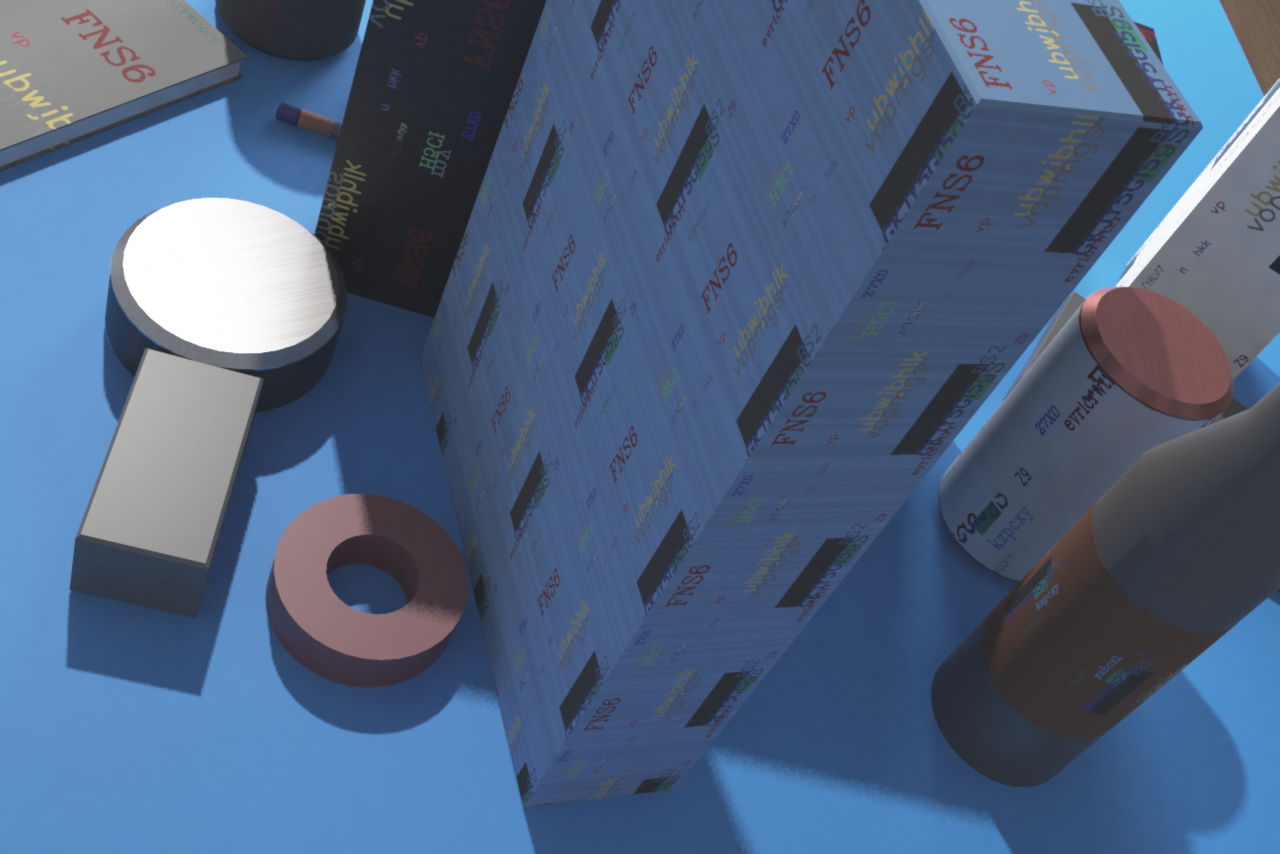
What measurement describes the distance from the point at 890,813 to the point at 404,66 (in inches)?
12.53

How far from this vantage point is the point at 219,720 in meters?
0.486

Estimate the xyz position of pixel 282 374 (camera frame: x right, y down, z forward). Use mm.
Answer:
(-129, -19, 548)

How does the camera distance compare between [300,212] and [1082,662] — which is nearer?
[1082,662]

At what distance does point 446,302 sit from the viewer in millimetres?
575

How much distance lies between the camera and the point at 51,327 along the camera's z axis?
0.558 metres

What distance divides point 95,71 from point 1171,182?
0.597m

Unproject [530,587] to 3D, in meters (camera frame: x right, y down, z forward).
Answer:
(-0.036, 0.052, 0.495)

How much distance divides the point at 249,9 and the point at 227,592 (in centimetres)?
29.0

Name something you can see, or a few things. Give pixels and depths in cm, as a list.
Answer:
- box (750,326): 36.0 cm
- can (228,294): 55.0 cm

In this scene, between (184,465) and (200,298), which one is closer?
(184,465)

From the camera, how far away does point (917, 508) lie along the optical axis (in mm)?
651

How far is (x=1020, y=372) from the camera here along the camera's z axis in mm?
724

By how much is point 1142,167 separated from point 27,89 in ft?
1.537

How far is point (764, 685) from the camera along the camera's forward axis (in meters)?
0.566

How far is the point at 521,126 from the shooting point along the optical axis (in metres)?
0.500

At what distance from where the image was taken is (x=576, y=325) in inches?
18.03

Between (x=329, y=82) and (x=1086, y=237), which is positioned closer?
(x=1086, y=237)
